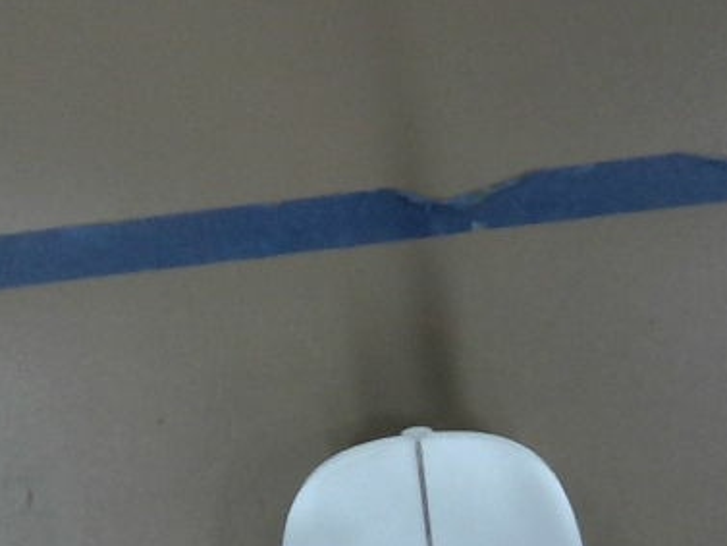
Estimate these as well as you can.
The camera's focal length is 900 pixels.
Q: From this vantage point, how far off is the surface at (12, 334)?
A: ~17.3 centimeters
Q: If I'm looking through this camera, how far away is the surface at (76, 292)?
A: ~17.2 centimeters
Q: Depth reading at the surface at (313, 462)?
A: ~17.6 centimeters
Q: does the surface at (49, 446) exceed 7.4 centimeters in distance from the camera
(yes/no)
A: yes
